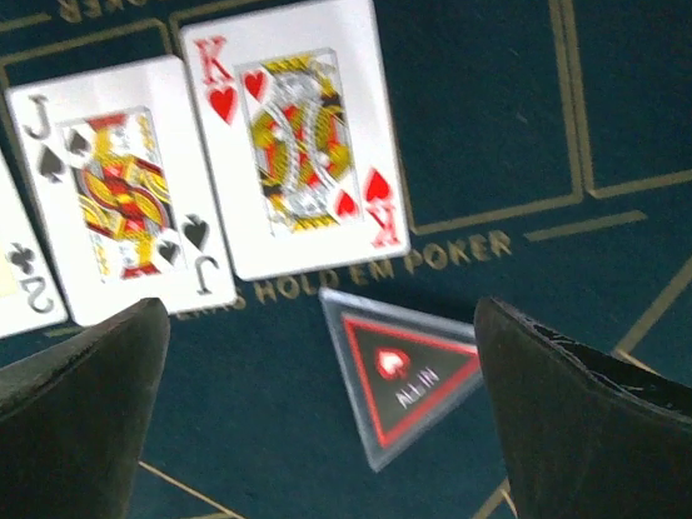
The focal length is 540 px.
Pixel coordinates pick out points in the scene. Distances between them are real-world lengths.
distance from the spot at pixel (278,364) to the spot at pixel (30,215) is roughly 106 mm
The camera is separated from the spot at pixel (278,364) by 206 mm.
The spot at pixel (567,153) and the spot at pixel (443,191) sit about 44 mm from each other.
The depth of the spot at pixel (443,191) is 189 mm.
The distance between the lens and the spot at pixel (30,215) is 190 mm.
